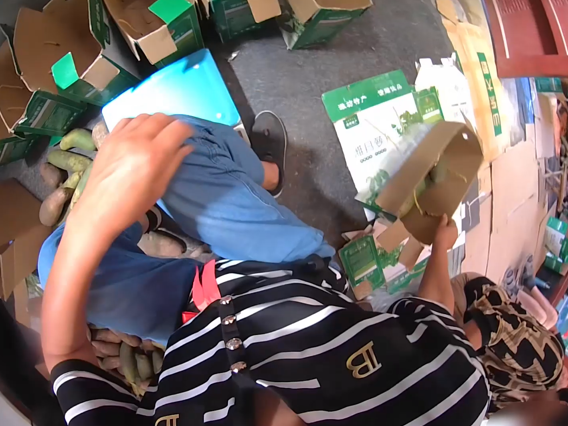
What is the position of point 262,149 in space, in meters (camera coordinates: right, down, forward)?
(-0.055, -0.162, 0.618)

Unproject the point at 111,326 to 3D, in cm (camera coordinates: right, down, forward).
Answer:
(-26.8, 17.7, 28.3)

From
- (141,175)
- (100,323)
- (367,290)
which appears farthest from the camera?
(367,290)

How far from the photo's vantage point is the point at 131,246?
0.424m

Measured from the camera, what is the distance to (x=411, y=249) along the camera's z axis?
1.820 feet

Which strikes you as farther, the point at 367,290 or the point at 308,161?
the point at 367,290

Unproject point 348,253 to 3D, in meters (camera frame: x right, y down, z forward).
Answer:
(0.228, 0.142, 0.837)

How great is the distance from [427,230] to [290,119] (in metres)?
0.510

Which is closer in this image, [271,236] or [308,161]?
[271,236]

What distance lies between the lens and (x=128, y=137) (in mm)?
168

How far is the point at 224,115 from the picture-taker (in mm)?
541

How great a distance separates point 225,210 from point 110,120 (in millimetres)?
480

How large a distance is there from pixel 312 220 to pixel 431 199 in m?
0.381

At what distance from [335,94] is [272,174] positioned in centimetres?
33.2

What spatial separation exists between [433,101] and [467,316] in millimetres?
743

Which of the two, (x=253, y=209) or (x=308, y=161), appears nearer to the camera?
(x=253, y=209)

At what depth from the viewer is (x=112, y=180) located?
6.22 inches

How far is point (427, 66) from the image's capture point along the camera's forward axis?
2.268ft

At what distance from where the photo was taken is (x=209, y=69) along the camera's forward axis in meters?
0.509

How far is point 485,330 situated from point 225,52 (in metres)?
0.979

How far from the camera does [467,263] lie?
1021 mm

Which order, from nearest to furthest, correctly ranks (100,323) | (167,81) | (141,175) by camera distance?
(141,175), (100,323), (167,81)

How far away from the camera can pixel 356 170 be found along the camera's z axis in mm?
762
